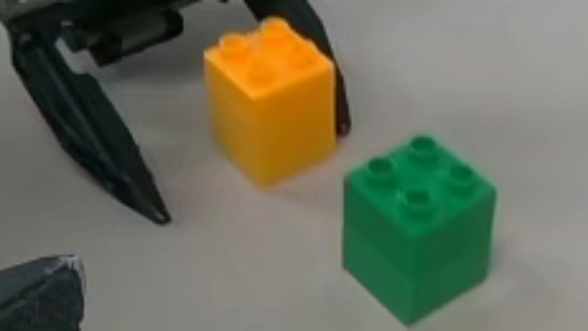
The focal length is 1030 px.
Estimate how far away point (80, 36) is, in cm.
34.3
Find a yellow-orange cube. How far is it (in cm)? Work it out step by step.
Location: (271, 82)
Edges: (247, 33), (301, 168)
Size in the image = √((301 − 247)² + (168 − 33)²) = 145 px
Real size ≈ 4.5 cm
Distance from the camera = focal length × real size / size in the image = 1030 × 4.5 / 145 = 32.0 cm
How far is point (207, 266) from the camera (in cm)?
29.8
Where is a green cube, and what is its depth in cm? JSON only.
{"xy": [416, 235], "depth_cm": 26.0}
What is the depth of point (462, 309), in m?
0.285
